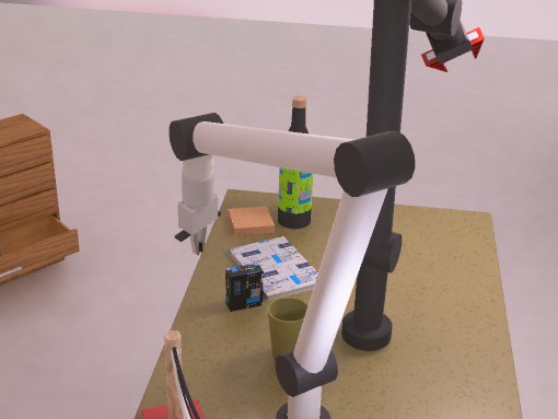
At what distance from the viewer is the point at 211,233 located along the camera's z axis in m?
1.919

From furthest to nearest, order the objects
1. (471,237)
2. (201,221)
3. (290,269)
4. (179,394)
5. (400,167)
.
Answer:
(471,237) > (290,269) > (201,221) > (179,394) > (400,167)

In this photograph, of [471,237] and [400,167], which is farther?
[471,237]

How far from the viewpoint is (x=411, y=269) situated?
5.952ft

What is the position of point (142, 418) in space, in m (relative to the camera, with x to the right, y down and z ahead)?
(-0.222, 0.341, 1.393)

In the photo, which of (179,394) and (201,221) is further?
(201,221)

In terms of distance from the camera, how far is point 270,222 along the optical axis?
1.928 metres

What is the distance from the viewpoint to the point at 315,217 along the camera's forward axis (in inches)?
78.64

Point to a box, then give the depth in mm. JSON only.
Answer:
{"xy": [251, 221], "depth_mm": 1929}

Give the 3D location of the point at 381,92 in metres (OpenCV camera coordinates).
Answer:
(0.156, -0.179, 1.317)

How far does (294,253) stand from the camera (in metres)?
1.834

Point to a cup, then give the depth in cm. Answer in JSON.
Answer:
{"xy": [286, 329], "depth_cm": 148.1}

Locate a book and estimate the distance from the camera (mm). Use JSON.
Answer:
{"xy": [277, 267], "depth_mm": 1783}

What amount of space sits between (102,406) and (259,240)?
1.026 metres

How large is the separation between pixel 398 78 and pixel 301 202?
0.651m

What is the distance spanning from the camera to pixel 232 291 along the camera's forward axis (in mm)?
1641

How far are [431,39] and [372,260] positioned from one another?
1.500 feet

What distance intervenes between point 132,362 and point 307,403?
158.8 centimetres

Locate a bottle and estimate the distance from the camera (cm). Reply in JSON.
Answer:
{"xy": [295, 182], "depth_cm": 188.9}

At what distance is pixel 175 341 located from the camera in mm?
1269

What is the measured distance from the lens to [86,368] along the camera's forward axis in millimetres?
2774
